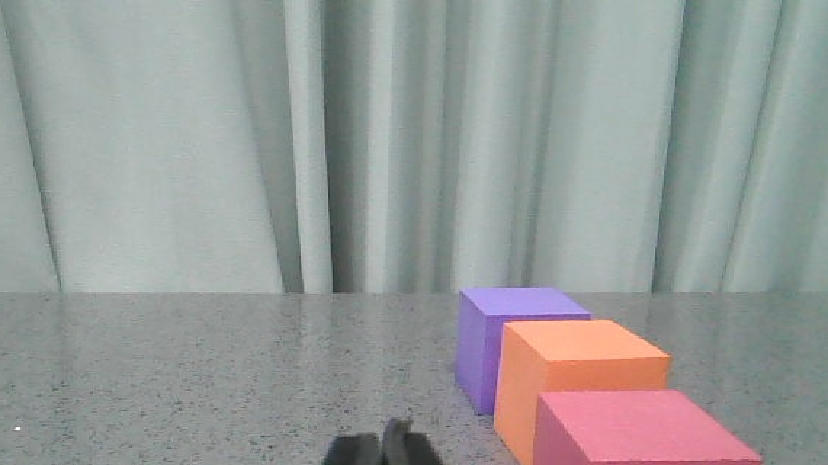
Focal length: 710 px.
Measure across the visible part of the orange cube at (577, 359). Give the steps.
Actual size ≈ 8.0 cm
Edge pixels: (494, 413), (625, 329)
Size in the image = √((625 − 494)² + (413 − 329)²) = 156 px
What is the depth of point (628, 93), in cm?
63.1
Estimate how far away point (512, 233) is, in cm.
66.9
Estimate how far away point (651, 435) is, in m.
0.257
